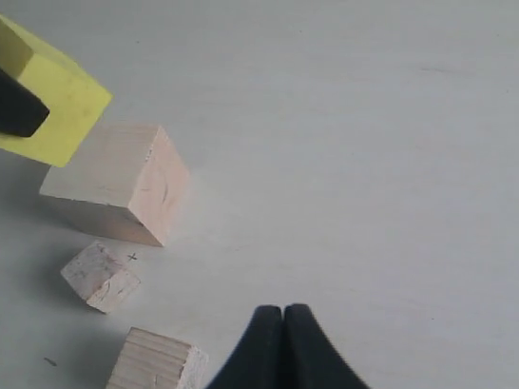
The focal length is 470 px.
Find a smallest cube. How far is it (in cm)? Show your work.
Location: (100, 278)
Endpoints: (77, 255), (122, 300)
Size in pixels = √((122 − 77)² + (300 − 255)²) = 64 px
Actual size ≈ 5.4 cm
Distance = focal length × actual size ÷ size in pixels = 470 × 5.4 ÷ 64 = 39.7 cm
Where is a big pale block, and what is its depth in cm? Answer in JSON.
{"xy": [121, 187], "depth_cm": 36.4}
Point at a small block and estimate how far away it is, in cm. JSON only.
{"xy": [159, 370], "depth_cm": 33.1}
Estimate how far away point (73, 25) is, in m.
0.57
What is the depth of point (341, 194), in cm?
42.8
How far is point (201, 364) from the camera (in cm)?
36.2
